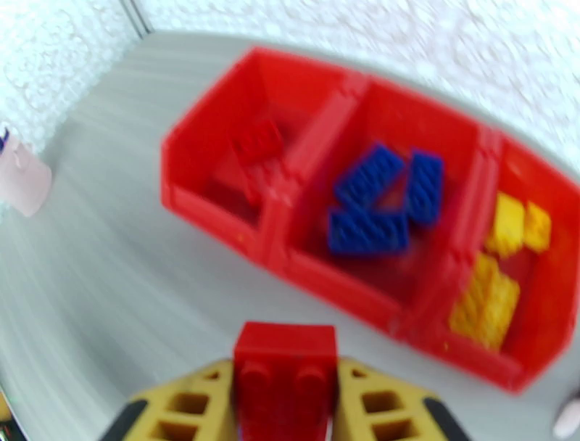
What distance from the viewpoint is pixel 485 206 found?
0.550 ft

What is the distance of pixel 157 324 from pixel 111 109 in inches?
13.88

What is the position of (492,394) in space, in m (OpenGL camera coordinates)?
(0.180, -0.150, -0.178)

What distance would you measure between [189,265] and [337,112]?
18.7 cm

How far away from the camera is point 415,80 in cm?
34.2

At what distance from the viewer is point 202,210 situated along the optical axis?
24.6 centimetres

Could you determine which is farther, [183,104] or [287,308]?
[183,104]

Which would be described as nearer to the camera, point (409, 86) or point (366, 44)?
point (409, 86)

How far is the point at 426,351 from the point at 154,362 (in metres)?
0.232

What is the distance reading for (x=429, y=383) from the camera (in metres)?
0.198

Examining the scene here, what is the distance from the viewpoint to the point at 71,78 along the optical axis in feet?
1.478

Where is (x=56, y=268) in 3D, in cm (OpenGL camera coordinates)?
(-29.5, -5.8, -29.7)

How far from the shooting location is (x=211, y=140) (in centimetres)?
27.8

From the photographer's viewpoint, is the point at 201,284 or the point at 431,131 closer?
the point at 431,131

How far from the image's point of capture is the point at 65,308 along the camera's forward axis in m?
0.273

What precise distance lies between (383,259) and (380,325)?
65 mm

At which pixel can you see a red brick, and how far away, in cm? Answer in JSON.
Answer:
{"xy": [285, 359], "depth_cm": 7.8}

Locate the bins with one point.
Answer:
(217, 199)

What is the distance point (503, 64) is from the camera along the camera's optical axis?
9.52 inches
